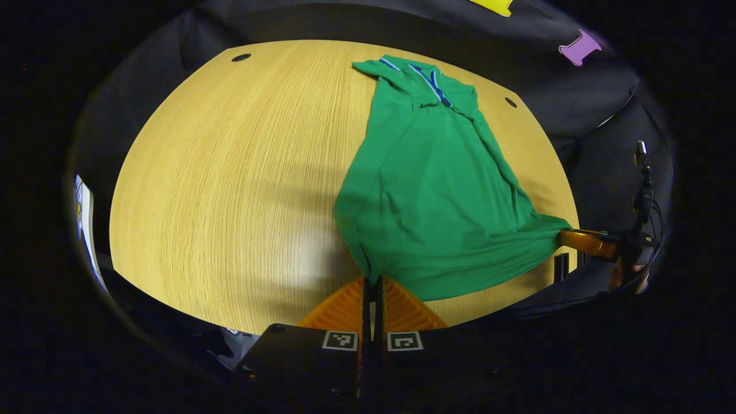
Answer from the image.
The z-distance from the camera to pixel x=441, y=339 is 0.045 m.
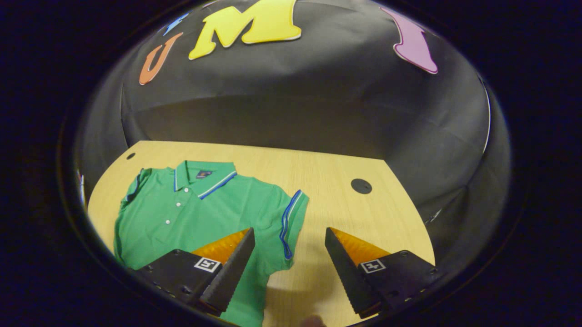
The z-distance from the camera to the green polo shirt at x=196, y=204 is 0.218 m.
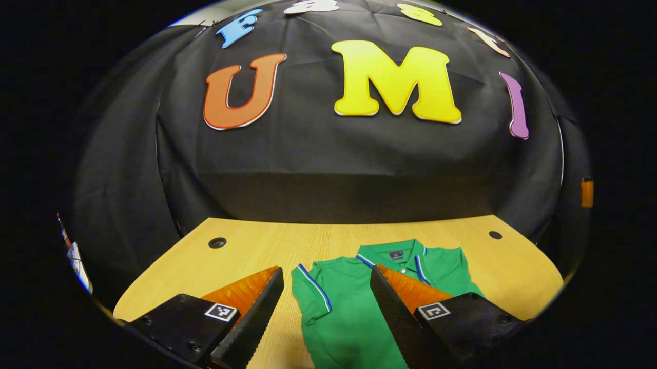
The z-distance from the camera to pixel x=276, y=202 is 0.418 m.
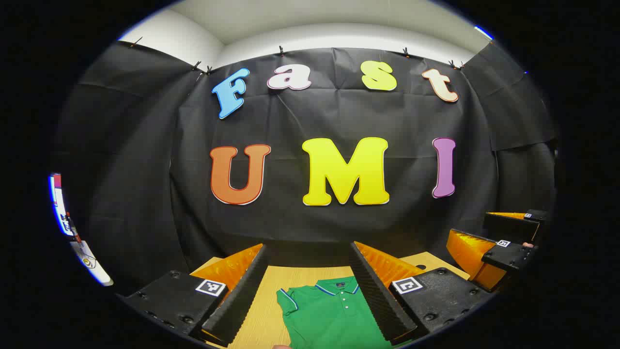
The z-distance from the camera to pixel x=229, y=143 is 0.597 m.
